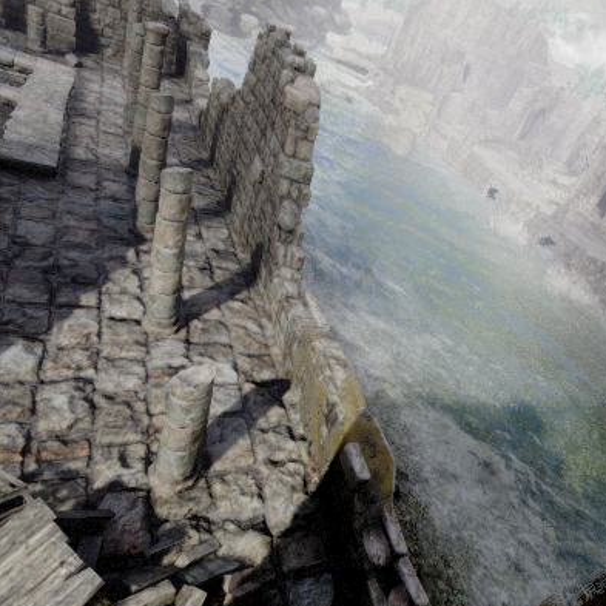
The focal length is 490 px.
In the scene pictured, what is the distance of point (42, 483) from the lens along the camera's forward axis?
273 inches

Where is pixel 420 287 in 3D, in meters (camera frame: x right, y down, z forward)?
(5.77, -0.67, 23.81)

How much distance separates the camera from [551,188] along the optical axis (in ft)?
132

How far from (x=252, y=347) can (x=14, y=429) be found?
4532mm

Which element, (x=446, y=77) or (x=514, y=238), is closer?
(x=514, y=238)

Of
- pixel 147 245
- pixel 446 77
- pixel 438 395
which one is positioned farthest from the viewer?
pixel 446 77

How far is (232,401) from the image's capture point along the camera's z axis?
918 cm

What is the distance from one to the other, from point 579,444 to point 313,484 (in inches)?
534

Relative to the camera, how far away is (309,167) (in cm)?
1124

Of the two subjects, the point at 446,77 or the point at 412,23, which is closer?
the point at 446,77

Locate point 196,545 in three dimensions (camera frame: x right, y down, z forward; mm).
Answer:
(-1483, 3422, 6751)

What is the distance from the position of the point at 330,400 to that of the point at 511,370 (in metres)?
14.4

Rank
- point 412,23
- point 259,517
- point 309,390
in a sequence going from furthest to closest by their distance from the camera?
point 412,23, point 309,390, point 259,517

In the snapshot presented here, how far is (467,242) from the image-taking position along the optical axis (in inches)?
1221

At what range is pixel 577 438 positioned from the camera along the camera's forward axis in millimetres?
17287

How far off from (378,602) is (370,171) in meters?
33.7

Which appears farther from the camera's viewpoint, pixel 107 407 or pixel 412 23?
pixel 412 23

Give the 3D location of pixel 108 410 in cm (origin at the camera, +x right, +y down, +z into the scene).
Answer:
(-316, 181, 827)

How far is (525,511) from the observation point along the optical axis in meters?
13.3

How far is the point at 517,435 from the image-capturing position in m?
16.3

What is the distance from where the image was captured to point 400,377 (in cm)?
1677

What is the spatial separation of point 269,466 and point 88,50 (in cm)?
2364

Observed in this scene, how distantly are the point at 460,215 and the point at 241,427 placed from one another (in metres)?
30.1
